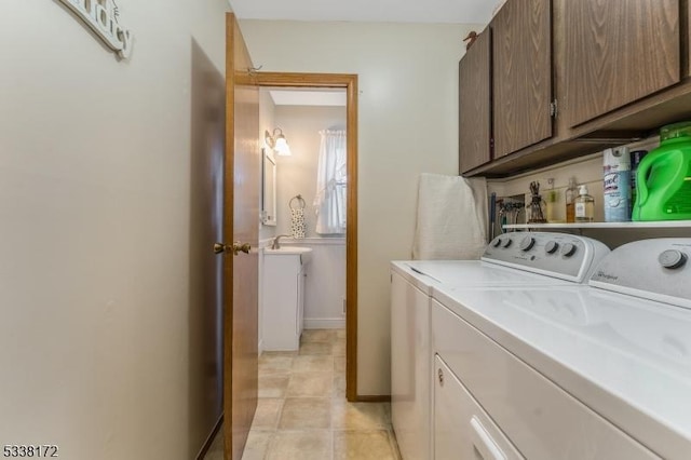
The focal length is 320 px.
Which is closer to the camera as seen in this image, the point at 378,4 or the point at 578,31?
the point at 578,31

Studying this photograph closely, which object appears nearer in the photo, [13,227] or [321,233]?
[13,227]

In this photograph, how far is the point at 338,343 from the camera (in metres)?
3.15

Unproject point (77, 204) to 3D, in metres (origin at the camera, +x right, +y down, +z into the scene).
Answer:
(-0.63, -0.06, 0.76)

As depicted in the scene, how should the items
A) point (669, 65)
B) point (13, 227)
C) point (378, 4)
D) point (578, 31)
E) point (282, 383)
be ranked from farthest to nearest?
point (282, 383)
point (378, 4)
point (578, 31)
point (669, 65)
point (13, 227)

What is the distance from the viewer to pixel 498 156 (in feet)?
5.30

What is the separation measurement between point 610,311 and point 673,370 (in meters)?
0.34

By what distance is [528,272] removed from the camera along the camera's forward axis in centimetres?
130

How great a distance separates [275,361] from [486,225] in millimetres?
1981

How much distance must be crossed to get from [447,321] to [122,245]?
3.17ft

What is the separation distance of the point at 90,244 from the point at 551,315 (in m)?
1.08

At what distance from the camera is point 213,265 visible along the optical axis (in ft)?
5.67

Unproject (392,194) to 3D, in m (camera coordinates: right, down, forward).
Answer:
(0.31, -0.23, 2.12)

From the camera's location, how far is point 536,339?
0.53 m

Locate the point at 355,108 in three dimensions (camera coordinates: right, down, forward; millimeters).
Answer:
(66, -782, 2080)

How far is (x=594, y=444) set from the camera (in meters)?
0.40

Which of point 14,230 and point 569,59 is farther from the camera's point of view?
point 569,59

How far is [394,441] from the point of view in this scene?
170cm

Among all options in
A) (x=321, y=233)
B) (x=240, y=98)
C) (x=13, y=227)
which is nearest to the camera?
(x=13, y=227)

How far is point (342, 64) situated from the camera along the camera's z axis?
2102 millimetres

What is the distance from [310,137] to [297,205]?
2.66 ft

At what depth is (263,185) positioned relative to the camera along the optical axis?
2.98 metres

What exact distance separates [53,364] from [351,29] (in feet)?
7.30
